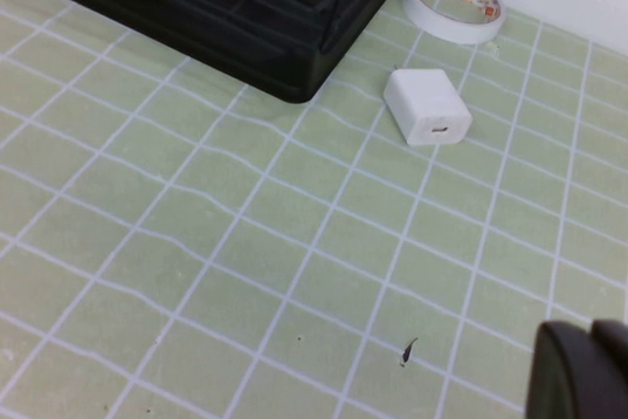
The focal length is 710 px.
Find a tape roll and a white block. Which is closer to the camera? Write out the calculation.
Tape roll: at (447, 4), depth ≈ 65.4 cm
White block: at (426, 105), depth ≈ 50.0 cm
Comparison: 50.0 < 65.4
Closer: white block
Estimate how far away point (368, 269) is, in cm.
42.3
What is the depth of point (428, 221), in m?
0.462
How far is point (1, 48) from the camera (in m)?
0.481
